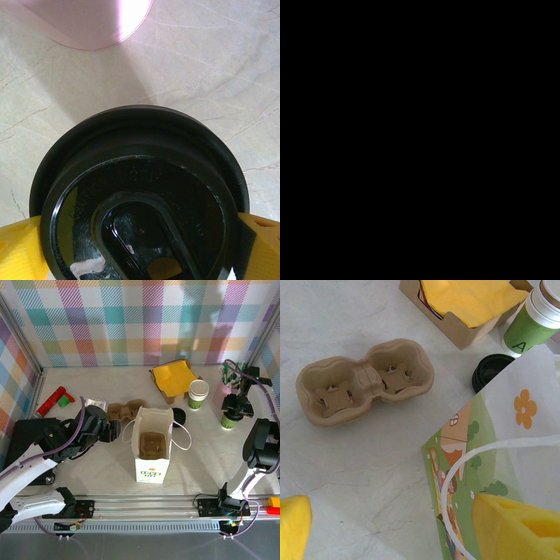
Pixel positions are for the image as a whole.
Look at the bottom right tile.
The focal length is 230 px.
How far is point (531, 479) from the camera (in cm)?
14.3
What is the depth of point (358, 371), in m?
0.363
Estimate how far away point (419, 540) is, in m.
0.330
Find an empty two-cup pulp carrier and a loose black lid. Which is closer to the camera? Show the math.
Empty two-cup pulp carrier: at (363, 382), depth ≈ 35.2 cm
Loose black lid: at (492, 370), depth ≈ 42.6 cm
Depths: 35.2 < 42.6
Closer: empty two-cup pulp carrier
